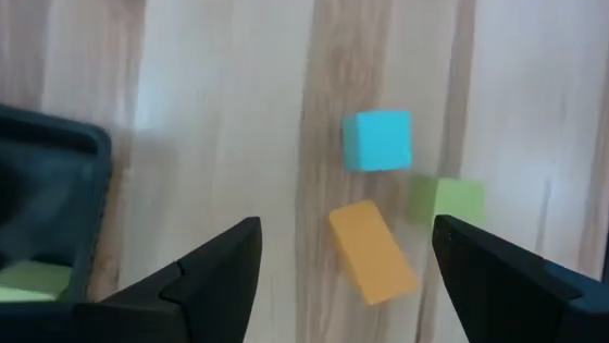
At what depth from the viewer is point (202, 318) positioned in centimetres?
6.6

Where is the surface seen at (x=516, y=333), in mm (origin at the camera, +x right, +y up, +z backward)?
(42, -32, -68)

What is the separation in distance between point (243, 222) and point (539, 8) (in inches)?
9.74

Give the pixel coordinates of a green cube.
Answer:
(446, 199)

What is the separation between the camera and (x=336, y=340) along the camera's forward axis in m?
0.21

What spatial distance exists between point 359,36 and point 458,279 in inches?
6.24

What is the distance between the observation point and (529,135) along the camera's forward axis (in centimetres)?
23.1

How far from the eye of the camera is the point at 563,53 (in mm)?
232

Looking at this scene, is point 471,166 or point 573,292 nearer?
point 573,292

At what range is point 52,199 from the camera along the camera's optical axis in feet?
0.59

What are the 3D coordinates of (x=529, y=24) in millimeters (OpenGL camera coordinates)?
(149, 97, -226)

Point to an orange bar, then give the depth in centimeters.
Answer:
(372, 252), 18.7 centimeters

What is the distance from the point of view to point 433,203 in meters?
0.19

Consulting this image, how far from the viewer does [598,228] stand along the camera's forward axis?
246 mm

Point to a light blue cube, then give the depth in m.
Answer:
(377,141), 0.180 m

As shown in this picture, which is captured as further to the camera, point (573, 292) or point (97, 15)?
point (97, 15)

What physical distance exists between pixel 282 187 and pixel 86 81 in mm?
115

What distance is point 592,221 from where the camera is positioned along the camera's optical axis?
0.24 m

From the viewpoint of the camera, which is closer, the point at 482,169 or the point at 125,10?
the point at 125,10

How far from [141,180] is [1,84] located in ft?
0.26
